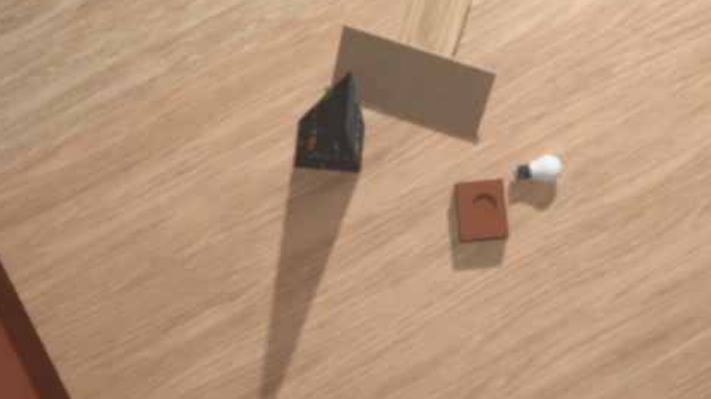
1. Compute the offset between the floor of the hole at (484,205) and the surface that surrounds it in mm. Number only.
4
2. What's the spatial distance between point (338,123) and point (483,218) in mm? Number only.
207
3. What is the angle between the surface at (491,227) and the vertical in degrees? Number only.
90
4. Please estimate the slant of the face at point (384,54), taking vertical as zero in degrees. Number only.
51
